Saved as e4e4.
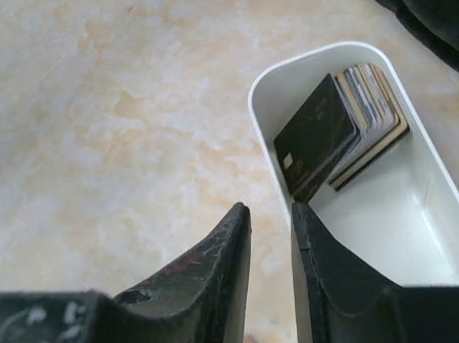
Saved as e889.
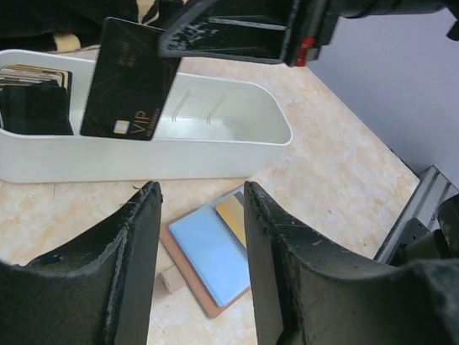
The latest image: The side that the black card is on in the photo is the left.
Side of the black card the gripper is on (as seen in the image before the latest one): left
